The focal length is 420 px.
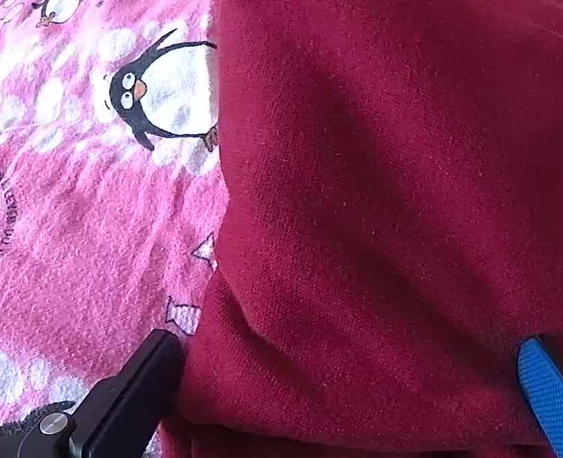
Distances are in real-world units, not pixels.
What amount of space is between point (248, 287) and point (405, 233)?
0.039 m

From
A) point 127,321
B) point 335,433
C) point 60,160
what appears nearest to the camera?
point 335,433

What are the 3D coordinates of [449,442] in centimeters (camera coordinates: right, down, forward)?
(3.9, 5.3, 8.7)

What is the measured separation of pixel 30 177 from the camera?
0.467 feet

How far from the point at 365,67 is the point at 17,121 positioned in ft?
0.505

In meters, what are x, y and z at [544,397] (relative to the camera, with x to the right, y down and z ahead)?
(0.062, 0.042, 0.081)

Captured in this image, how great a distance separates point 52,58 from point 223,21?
107 millimetres

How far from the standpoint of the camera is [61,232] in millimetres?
131

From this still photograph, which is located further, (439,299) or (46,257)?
(46,257)

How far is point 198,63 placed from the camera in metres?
0.150

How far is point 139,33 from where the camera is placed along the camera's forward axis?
15.8cm

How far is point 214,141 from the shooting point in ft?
0.475

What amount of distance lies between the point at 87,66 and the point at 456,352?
17.7 centimetres

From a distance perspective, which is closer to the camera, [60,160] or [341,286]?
[341,286]

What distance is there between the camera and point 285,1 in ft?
0.337

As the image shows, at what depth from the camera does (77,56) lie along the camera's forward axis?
0.163m

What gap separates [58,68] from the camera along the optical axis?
0.164 metres

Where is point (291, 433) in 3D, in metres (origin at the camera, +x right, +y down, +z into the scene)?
(0.001, 0.048, 0.090)

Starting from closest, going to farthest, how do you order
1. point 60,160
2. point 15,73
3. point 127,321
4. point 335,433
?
point 335,433
point 127,321
point 60,160
point 15,73

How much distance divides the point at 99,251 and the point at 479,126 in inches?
4.69

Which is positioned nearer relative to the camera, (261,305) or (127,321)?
(261,305)

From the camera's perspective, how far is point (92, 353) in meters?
0.112

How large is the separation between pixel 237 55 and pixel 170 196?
5.2 centimetres
